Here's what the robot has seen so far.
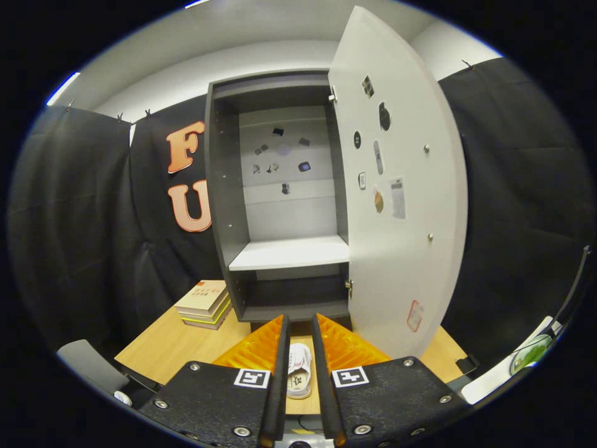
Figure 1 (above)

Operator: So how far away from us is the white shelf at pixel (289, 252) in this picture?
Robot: 58.1 cm
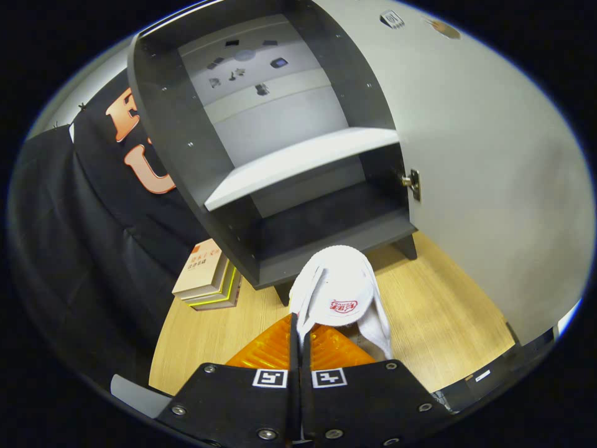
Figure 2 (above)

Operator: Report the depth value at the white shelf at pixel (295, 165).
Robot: 26.7 cm
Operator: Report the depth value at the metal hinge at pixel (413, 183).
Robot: 28.5 cm
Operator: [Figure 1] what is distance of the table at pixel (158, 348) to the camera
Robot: 42.9 cm
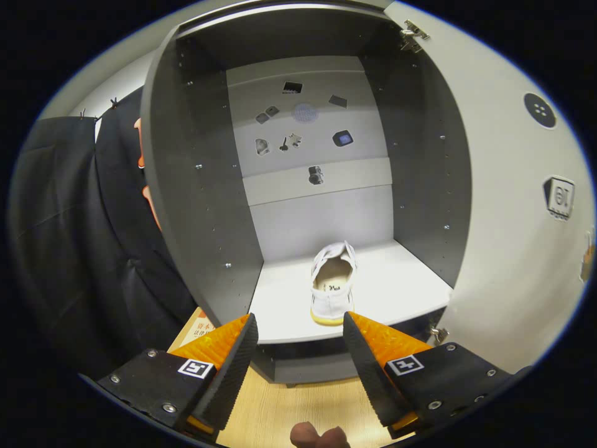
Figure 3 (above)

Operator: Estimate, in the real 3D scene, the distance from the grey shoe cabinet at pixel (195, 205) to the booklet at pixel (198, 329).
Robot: 49.7 cm
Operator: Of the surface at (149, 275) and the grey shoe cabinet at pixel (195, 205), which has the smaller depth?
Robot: the grey shoe cabinet at pixel (195, 205)
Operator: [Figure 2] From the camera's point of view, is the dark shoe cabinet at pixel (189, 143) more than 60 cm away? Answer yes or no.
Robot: no
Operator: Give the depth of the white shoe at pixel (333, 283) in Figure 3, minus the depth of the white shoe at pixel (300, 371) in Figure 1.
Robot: -11.2 cm
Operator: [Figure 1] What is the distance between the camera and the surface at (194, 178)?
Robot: 88.8 cm
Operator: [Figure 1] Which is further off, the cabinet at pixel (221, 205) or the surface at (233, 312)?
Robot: the surface at (233, 312)
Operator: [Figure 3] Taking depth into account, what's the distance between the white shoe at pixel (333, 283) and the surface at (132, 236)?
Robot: 84.7 cm
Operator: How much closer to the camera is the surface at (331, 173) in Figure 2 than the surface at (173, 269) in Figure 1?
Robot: 40.7 cm
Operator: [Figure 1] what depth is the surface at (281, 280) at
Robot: 75.2 cm
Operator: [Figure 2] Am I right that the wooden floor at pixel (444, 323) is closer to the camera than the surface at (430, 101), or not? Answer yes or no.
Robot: no
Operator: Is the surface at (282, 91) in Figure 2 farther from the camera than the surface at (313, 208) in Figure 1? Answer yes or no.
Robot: no
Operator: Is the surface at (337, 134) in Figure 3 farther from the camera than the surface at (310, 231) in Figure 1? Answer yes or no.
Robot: no
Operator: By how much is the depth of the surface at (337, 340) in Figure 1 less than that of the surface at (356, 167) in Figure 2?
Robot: 46.6 cm
